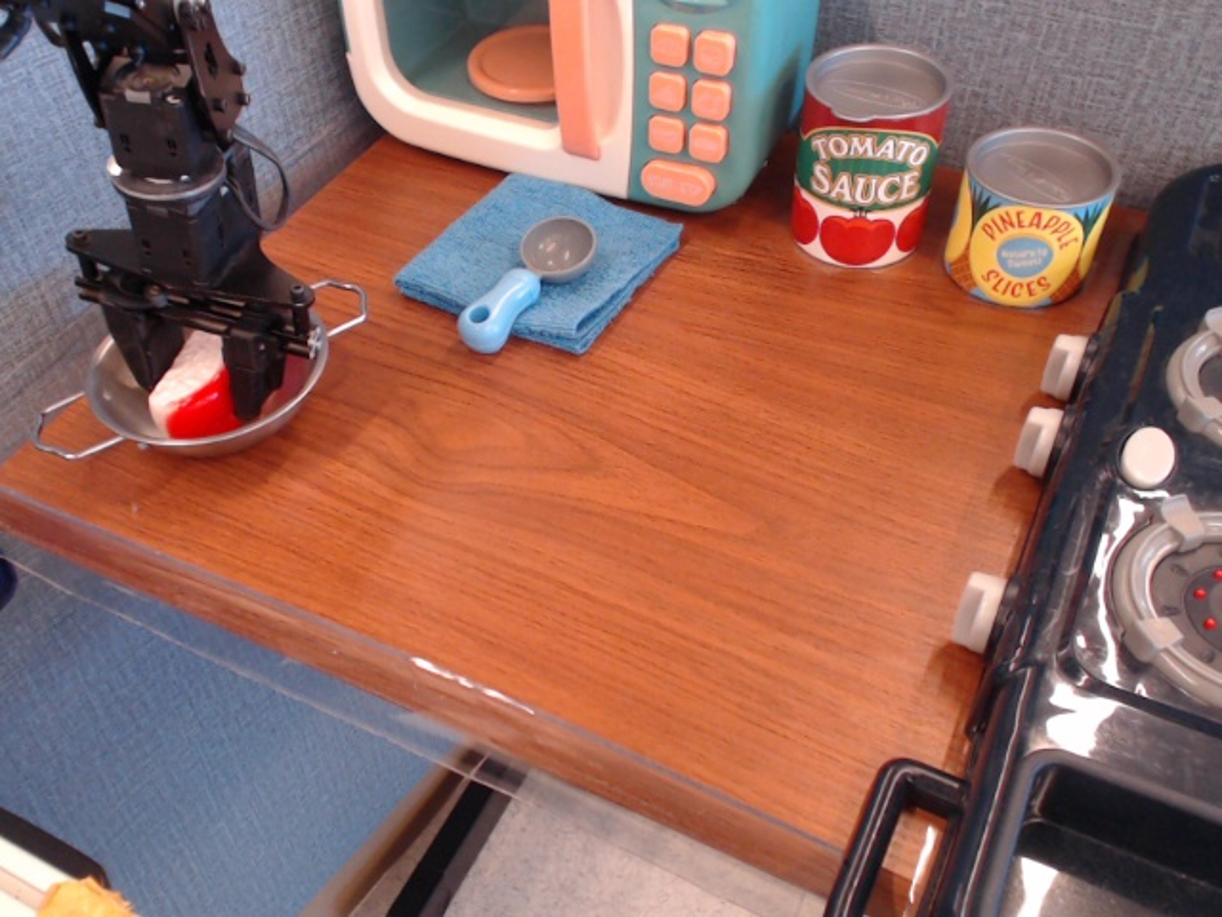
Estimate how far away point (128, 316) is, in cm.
46.4
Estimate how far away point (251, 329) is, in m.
0.454
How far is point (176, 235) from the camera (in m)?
0.431
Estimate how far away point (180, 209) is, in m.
0.422
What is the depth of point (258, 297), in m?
0.446
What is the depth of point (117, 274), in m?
0.465
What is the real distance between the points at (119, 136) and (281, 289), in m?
0.079
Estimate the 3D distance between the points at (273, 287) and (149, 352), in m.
0.074
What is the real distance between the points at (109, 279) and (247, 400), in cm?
7.1
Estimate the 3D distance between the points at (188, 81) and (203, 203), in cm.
4.6
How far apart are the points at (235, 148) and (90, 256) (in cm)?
7.5
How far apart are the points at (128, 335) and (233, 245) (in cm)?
5.9
